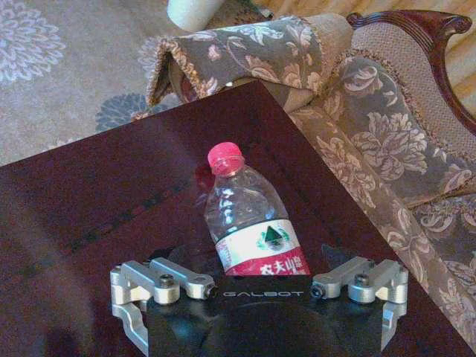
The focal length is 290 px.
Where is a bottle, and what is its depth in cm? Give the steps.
Pixel: (251, 230)
Edges: (209, 229), (281, 202)
Apparent size = √((281 − 209)² + (229 − 202)²) = 77 px
Actual size ≈ 6.4 cm
Distance = focal length × actual size ÷ apparent size = 290 × 6.4 ÷ 77 = 24.1 cm
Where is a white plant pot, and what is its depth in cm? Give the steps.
Pixel: (190, 15)
Edges: (168, 15), (213, 15)
Apparent size = 213 − 168 = 45 px
Actual size ≈ 25.8 cm
Distance = focal length × actual size ÷ apparent size = 290 × 25.8 ÷ 45 = 166.3 cm
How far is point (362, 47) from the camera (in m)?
1.19
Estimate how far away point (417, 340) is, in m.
0.32
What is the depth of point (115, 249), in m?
0.22
